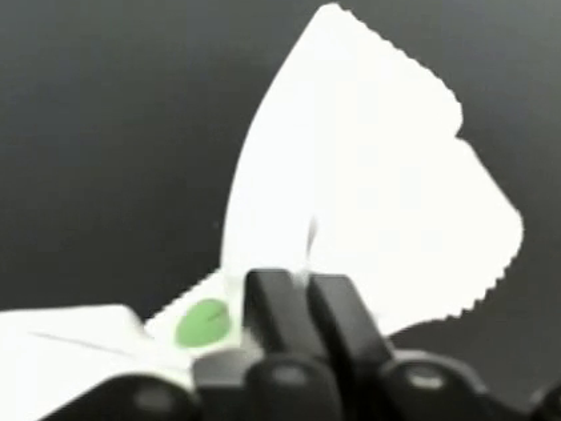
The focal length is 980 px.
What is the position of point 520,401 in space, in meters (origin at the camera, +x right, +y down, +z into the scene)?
(0.065, 0.053, 0.283)

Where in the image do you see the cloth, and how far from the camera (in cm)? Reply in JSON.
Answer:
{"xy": [356, 165], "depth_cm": 19.9}

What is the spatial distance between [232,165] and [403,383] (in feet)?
0.457

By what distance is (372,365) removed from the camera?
0.138 meters

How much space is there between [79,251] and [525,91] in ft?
0.406

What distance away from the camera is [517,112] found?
259 mm

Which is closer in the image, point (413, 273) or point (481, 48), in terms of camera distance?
point (413, 273)

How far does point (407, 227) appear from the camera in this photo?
196mm

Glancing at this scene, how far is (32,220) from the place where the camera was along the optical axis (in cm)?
26.5

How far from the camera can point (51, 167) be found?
26.1 centimetres

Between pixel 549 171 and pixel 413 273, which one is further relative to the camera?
pixel 549 171

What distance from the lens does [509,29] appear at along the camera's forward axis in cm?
25.3

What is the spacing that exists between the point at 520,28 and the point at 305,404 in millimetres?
157

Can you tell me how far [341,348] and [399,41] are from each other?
128mm

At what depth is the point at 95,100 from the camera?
0.840 feet

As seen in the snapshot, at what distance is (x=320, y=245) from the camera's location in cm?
19.0

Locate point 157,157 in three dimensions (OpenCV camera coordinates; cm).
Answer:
(-3.3, -1.4, 26.1)
